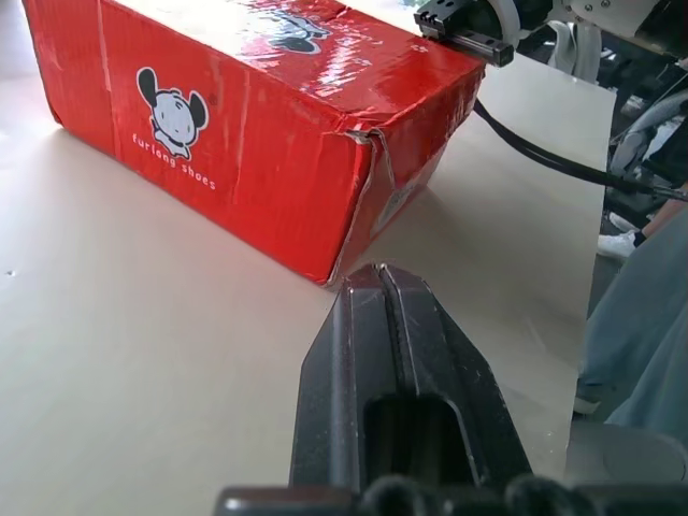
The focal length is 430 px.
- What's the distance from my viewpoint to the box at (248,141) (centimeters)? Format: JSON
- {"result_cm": 16.7}
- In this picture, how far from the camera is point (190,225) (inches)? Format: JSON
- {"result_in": 7.8}
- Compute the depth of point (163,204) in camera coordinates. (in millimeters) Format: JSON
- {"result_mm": 203}
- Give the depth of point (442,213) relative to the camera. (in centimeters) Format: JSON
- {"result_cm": 26.9}
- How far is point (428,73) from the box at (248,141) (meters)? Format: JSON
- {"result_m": 0.092}
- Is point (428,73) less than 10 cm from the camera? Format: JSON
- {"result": false}
